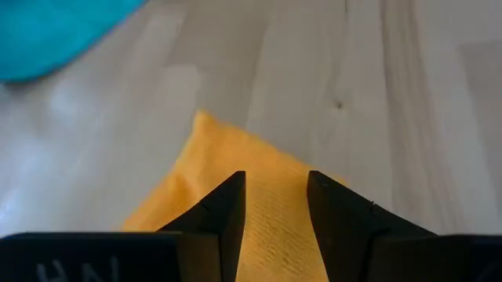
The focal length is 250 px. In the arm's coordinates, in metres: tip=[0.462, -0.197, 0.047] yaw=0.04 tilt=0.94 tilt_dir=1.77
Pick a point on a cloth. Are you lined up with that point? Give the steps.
Cloth: pixel (281, 258)
Spot straight below the gripper: (285, 213)
Gap right in the picture ≈ -0.004 m
Gap up in the picture ≈ -0.022 m
Picture right, in the arm's axes = (cos(yaw), sin(yaw)) = (cos(0.04), sin(0.04)) = (0.999, 0.040)
Picture up, in the arm's axes = (-sin(yaw), cos(yaw)) = (-0.040, 0.999)
Move = gap right × picture right + gap up × picture up = -0.004 × (0.999, 0.040) + (-0.022) × (-0.040, 0.999) = (-0.003, -0.022) m
Goal = tip + move = (0.462, -0.197) + (-0.003, -0.022) = (0.459, -0.219) m
Length of the move = √((-0.003)² + (-0.022)²) = 0.022 m
Lined up (within 0.02 m)? 0.022 ≥ 0.02, so no
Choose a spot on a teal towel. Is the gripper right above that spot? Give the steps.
Teal towel: pixel (51, 28)
Spot straight below the gripper: (285, 213)
Gap right in the picture ≈ -0.284 m
Gap up in the picture ≈ 0.261 m
Picture right, in the arm's axes = (cos(yaw), sin(yaw)) = (cos(0.04), sin(0.04)) = (0.999, 0.040)
Picture up, in the arm's axes = (-sin(yaw), cos(yaw)) = (-0.040, 0.999)
Move = gap right × picture right + gap up × picture up = -0.284 × (0.999, 0.040) + 0.261 × (-0.040, 0.999) = (-0.294, 0.249) m
Goal = tip + move = (0.462, -0.197) + (-0.294, 0.249) = (0.168, 0.052) m
Length of the move = √((-0.294)² + 0.249²) = 0.385 m
Lined up (within 0.02 m)? 0.385 ≥ 0.02, so no
